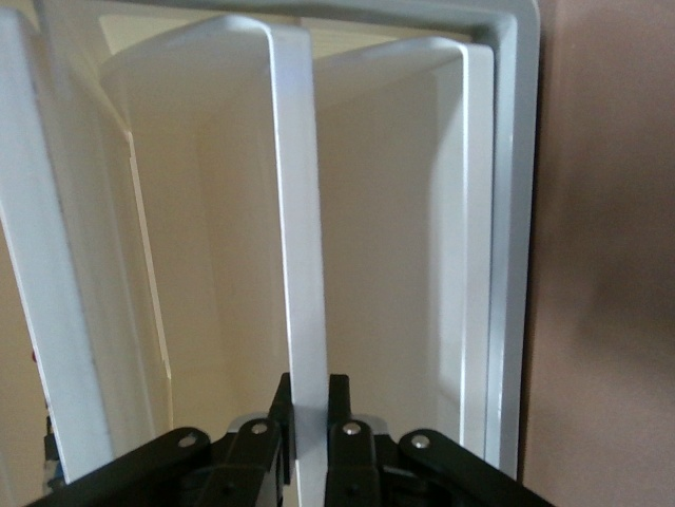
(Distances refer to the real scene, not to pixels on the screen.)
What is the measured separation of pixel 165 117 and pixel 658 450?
302 mm

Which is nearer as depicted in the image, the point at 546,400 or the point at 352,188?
the point at 546,400

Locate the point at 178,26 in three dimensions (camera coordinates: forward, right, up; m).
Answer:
(0.122, -0.049, 0.070)

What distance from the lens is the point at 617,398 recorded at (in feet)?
0.430

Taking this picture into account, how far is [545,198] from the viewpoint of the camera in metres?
0.148

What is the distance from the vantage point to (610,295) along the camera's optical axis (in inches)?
5.10

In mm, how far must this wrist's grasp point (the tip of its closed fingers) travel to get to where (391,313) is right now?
78

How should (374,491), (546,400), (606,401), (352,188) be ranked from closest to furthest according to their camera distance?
(374,491) → (606,401) → (546,400) → (352,188)

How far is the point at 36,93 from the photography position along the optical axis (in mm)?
92

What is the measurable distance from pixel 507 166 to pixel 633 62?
4.5cm

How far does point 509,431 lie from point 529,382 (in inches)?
0.89

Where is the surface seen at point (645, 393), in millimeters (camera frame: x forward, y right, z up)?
(122, 92, -41)

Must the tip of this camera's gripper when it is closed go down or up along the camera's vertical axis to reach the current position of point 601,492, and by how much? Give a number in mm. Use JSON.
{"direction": "down", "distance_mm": 19}

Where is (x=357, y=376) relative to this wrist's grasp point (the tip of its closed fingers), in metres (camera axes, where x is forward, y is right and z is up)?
(0.103, 0.021, -0.015)

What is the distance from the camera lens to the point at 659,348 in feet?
0.386

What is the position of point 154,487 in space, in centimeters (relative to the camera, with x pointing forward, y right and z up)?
(9.7, -4.5, -5.5)

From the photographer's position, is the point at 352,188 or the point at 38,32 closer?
the point at 38,32

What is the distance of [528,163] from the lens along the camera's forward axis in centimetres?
14.8

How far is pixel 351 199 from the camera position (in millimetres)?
235

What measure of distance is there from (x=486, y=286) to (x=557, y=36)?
9.0 cm

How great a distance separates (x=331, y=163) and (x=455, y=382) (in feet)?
0.454

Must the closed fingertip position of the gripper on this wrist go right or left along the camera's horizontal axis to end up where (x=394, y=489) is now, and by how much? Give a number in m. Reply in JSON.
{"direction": "right", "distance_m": 0.025}

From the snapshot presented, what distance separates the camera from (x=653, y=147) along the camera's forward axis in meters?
0.113

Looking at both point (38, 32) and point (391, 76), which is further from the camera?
point (391, 76)

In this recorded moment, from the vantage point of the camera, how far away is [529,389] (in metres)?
0.165

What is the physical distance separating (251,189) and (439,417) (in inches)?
6.13

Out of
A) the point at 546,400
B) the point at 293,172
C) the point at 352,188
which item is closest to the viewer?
the point at 293,172
